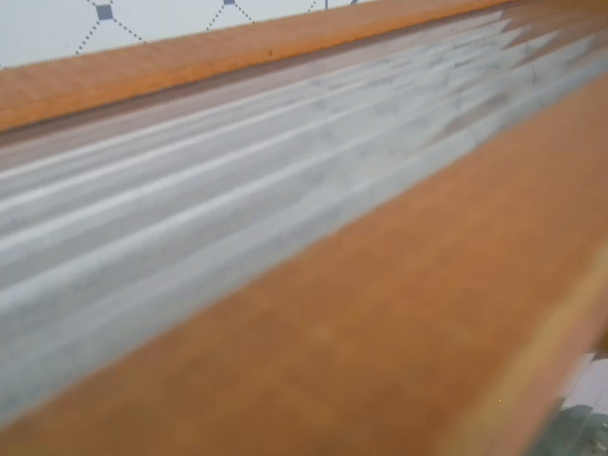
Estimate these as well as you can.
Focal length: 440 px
Q: Would pixel (173, 24) be farther from the viewpoint than pixel (133, 59)?
A: Yes
Q: How far from pixel (133, 59) is pixel (185, 29)? Tell me briefly.
A: roughly 15.5 cm
Q: Estimate the distance from the camera to pixel (328, 27). Tell me briefly.
A: 13.2 cm.
Q: Checking: how far is pixel (544, 1) from my camera right now? Tell me briefly.
A: Estimated at 21.0 cm.
Q: Depth reading at pixel (142, 3)? Tell me briefly.
A: 22.3 cm or so.
Q: Which lies at the greater depth: pixel (185, 29) or pixel (214, 72)? Answer in a sentence.
A: That would be pixel (185, 29).
